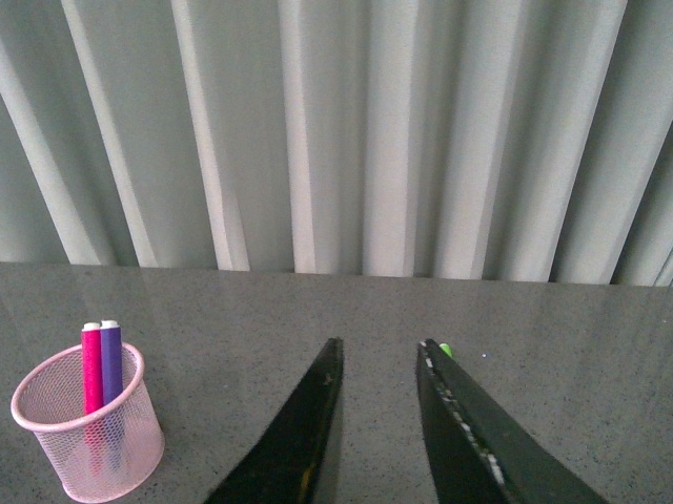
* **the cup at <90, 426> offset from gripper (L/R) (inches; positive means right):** -7.2
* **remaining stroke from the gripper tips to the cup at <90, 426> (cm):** 11.7
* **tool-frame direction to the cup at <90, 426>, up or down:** down
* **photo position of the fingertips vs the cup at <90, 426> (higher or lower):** higher
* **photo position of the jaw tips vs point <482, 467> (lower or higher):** higher
